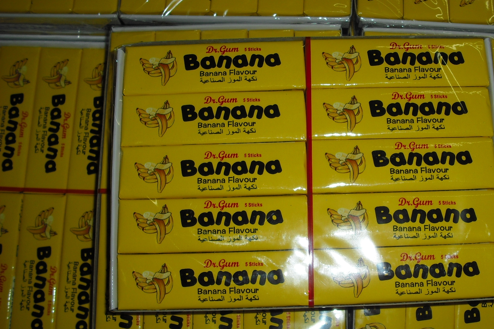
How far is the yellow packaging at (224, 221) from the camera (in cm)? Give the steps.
Endpoints: (118, 227), (308, 222)
Physical size ≈ 7.5 cm
Size in the image = sqrt((308 - 118)^2 + (227 - 222)^2) = 190 px
Focal length ≈ 680 px
Distance from the camera = focal length * physical size / size in the image = 680 * 7.5 / 190 = 26.8 cm
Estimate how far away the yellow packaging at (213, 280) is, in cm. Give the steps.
Endpoints: (117, 283), (308, 278)
Physical size ≈ 7.4 cm
Size in the image = sqrt((308 - 117)^2 + (283 - 278)^2) = 191 px
Distance from the camera = focal length * physical size / size in the image = 680 * 7.4 / 191 = 26.3 cm
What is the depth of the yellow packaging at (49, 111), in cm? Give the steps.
Endpoints: (61, 48), (44, 192)
Physical size ≈ 7.2 cm
Size in the image = sqrt((61 - 44)^2 + (192 - 48)^2) = 145 px
Distance from the camera = focal length * physical size / size in the image = 680 * 7.2 / 145 = 33.8 cm
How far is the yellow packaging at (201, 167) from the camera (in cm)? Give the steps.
Endpoints: (119, 173), (305, 168)
Physical size ≈ 7.5 cm
Size in the image = sqrt((305 - 119)^2 + (173 - 168)^2) = 186 px
Distance from the camera = focal length * physical size / size in the image = 680 * 7.5 / 186 = 27.4 cm
